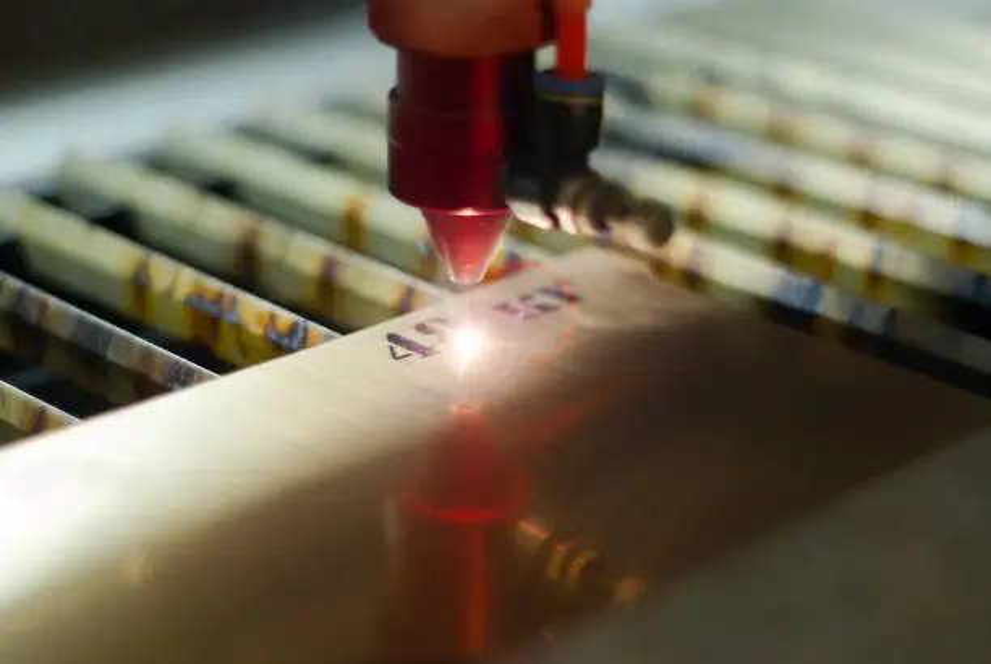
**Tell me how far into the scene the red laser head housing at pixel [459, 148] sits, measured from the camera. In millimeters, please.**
488mm

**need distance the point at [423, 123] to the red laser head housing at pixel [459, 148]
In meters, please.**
0.009m

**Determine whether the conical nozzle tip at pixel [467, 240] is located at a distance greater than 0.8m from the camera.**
no

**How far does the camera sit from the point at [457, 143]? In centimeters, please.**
48.7cm

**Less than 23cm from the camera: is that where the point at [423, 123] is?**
no

